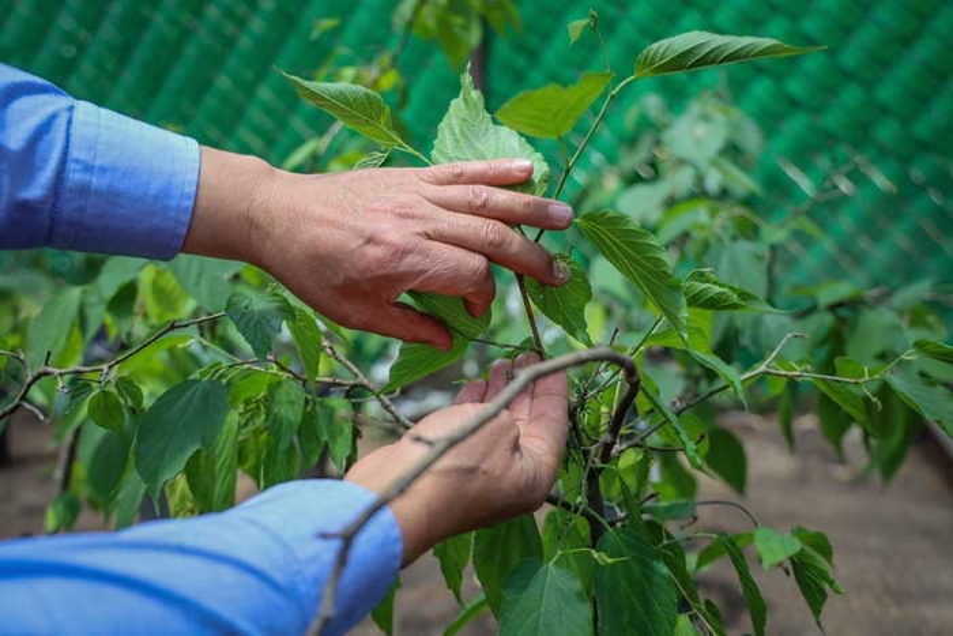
<question>How far back from the lens is the sunlit leaf located at (483, 138)? Roughly is fine.</question>
<answer>95 centimeters from the camera.</answer>
<question>Need depth of the green leaf located at (708, 52) from the camera. Roughly is fine.</question>
<answer>Maybe 90 centimeters.</answer>
<question>The green leaf located at (708, 52) — real length? Roughly is fine.</question>
<answer>Estimated 11 centimeters.</answer>
